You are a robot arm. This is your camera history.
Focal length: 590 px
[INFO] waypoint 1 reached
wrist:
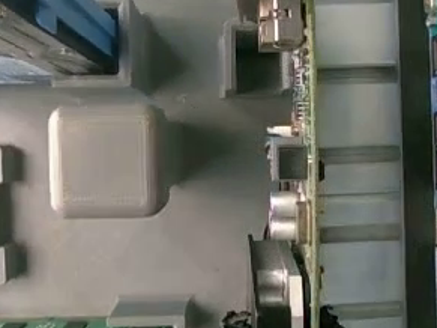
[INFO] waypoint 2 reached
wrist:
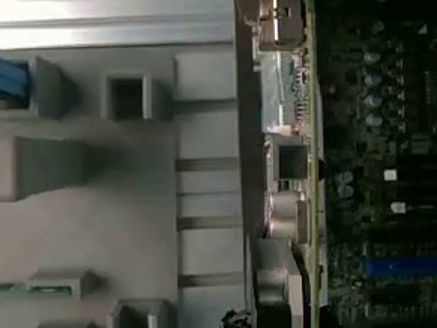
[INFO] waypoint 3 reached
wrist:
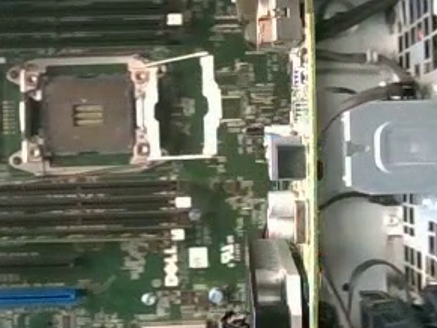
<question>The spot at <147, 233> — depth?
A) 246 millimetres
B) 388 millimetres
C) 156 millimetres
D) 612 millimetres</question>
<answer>B)</answer>
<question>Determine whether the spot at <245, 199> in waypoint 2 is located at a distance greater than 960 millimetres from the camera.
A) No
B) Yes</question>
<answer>A)</answer>
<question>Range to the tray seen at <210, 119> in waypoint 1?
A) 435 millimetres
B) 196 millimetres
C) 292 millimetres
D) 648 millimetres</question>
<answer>C)</answer>
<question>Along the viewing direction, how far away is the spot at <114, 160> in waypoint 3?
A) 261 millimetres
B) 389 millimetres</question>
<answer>B)</answer>
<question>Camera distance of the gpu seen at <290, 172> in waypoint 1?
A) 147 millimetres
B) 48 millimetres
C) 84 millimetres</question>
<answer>A)</answer>
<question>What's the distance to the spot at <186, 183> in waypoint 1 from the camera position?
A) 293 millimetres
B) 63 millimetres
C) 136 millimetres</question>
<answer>A)</answer>
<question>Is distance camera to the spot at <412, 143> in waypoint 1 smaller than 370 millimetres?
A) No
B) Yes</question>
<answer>B)</answer>
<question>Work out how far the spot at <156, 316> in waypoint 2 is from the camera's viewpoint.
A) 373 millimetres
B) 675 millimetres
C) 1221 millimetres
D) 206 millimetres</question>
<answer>A)</answer>
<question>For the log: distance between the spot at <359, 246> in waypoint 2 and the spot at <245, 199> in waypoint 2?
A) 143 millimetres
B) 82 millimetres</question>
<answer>B)</answer>
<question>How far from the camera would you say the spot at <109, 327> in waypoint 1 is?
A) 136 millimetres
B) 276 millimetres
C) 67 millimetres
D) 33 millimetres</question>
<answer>B)</answer>
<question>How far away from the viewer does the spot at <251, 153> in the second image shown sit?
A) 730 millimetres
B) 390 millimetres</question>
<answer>B)</answer>
